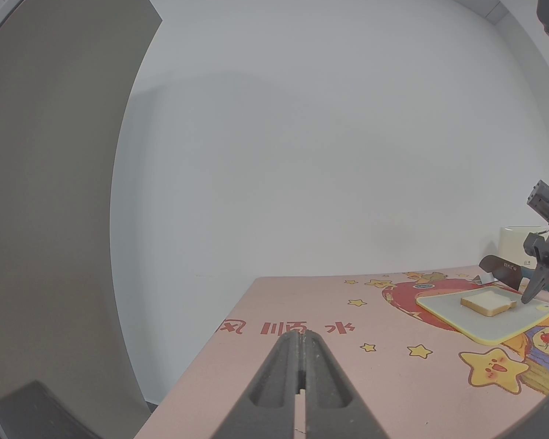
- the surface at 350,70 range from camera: 0.618 metres
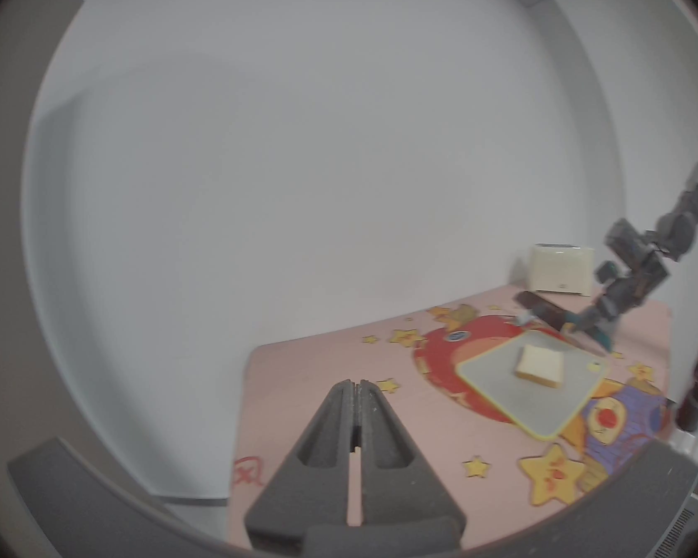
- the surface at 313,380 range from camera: 0.367 metres
